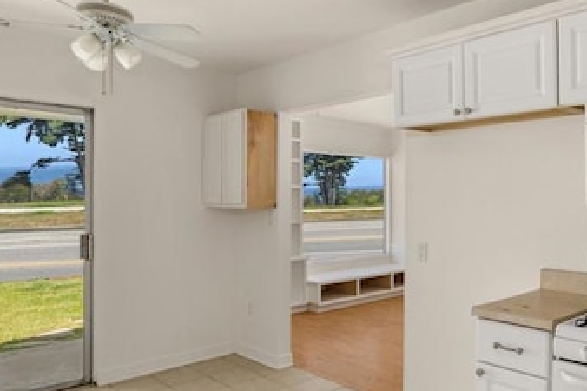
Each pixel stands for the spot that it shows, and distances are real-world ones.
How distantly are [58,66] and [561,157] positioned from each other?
11.6ft

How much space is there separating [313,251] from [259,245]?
8.72 feet

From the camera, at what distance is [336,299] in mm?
7103

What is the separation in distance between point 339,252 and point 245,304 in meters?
2.90

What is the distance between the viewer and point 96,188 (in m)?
4.43

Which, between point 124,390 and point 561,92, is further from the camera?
point 124,390

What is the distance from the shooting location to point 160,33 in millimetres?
2871

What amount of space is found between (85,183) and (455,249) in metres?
2.91

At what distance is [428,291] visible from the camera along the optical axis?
3.30m

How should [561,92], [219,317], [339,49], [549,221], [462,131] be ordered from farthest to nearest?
[219,317]
[339,49]
[462,131]
[549,221]
[561,92]

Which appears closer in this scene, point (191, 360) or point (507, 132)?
point (507, 132)

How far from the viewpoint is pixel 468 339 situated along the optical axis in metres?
3.05

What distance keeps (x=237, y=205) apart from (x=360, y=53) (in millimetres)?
1590

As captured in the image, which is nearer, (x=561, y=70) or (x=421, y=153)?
(x=561, y=70)

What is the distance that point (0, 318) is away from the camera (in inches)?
164

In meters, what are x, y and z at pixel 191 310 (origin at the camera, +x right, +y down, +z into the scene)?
(-0.87, 1.03, 4.87)

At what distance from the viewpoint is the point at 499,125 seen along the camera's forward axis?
2.91 metres

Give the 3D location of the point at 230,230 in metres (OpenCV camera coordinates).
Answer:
(-0.56, 0.34, 5.14)

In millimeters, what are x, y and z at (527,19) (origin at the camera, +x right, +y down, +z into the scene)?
(1063, -789, 2394)

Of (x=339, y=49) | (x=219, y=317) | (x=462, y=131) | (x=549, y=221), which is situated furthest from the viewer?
(x=219, y=317)

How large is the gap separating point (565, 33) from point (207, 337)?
3.88 metres

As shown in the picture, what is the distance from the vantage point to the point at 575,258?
2.51 meters

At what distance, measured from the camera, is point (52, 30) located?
4117mm
